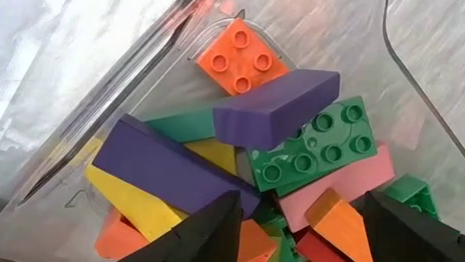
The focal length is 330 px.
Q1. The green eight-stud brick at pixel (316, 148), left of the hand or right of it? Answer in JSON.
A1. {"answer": "right"}

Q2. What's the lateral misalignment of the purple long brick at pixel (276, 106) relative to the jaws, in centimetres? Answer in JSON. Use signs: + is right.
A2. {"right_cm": -0.6}

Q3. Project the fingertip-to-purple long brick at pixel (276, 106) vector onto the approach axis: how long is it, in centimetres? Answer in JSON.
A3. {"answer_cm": 1.7}

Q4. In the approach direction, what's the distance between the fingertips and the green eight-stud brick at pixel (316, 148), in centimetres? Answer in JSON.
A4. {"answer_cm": 5.8}

